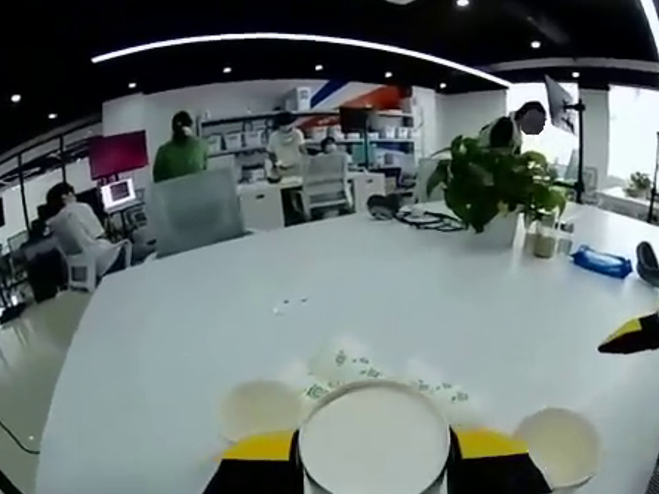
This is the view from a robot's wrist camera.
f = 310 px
1. the camera and pixel x=382, y=391 more than 0.5 ft apart? (yes/no)
no
2. the camera and pixel x=422, y=215 more than 2.5 ft apart? (yes/no)
yes
3. the camera and pixel x=313, y=201 more than 23 ft apart? (yes/no)
no
4. the camera and pixel x=289, y=82 more than 26 ft apart? (yes/no)
no
5. the camera and pixel x=575, y=80 more than 26 ft apart? (yes/no)
no
6. the camera and pixel x=239, y=144 more than 20 ft apart? (yes/no)
no
